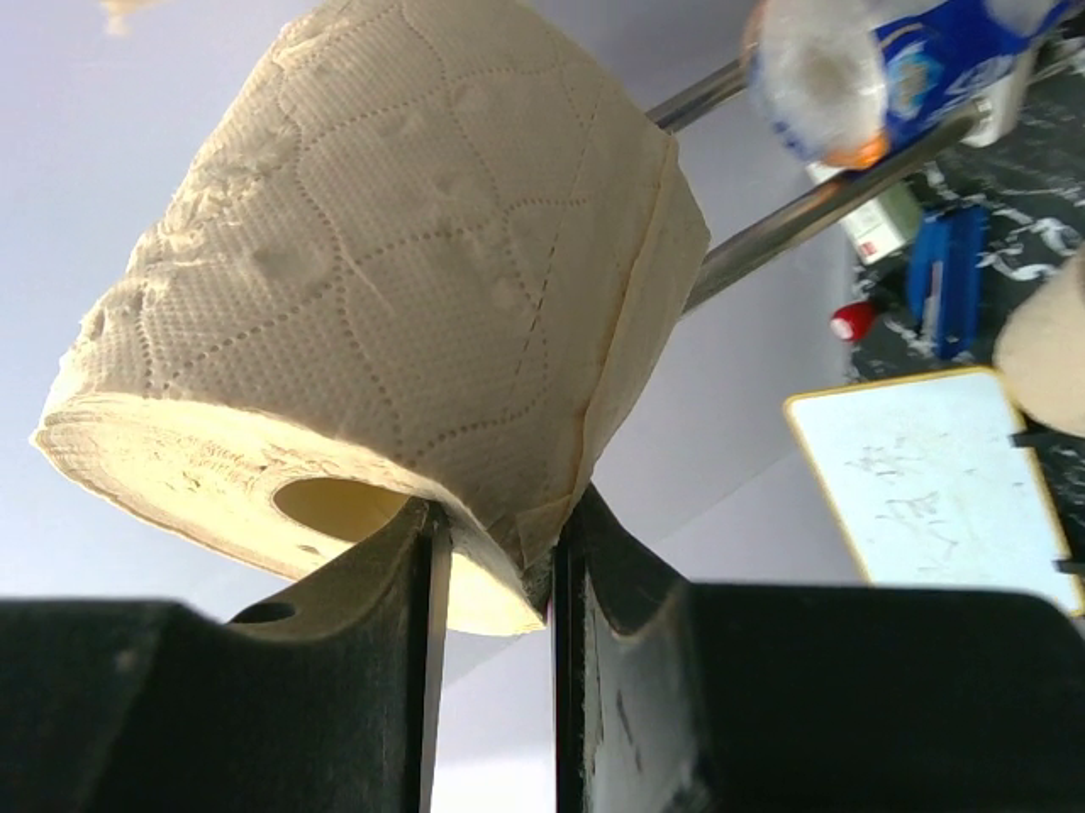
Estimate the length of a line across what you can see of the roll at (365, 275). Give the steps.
Real size ≈ 8.7 cm
Edge pixels: (177, 193), (638, 396)
Size in the image = √((638 - 177)² + (396 - 193)²) = 504 px
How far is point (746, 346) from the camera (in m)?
0.769
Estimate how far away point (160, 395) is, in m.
0.091
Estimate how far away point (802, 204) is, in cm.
39.7
